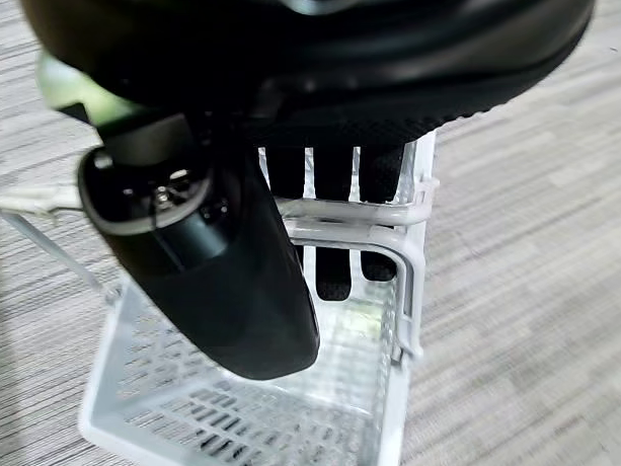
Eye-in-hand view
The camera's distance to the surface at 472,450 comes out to 51.7cm.
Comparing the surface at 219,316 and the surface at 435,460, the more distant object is the surface at 435,460.
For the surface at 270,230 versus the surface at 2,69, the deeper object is the surface at 2,69.
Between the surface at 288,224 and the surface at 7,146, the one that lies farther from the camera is the surface at 7,146.
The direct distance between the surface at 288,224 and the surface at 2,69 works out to 121.3cm.
